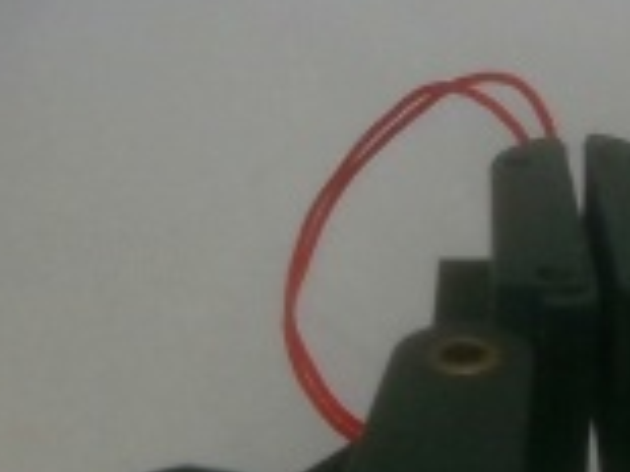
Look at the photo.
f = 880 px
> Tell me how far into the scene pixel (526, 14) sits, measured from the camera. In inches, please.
8.7 inches
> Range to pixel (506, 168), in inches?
3.9 inches
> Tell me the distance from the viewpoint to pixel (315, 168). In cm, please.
21.2 centimeters
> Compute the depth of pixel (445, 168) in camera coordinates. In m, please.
0.203 meters
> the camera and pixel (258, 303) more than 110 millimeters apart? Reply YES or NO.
YES
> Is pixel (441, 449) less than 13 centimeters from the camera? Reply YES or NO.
YES
